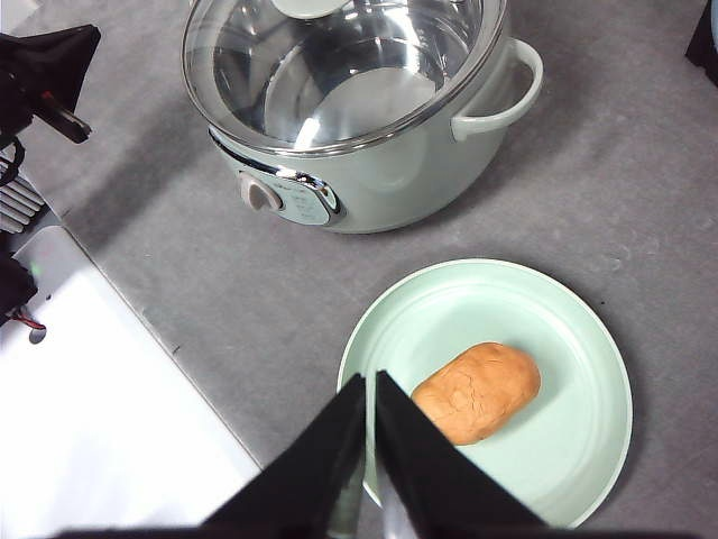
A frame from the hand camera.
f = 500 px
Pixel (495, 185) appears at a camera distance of 0.439m.
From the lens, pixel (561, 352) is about 0.370m away.
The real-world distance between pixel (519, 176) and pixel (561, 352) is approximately 0.155m.
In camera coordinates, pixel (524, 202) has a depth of 0.427m.
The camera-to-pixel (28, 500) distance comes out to 0.432m.
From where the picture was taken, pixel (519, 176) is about 0.437m away.
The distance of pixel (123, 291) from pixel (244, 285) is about 0.126m.
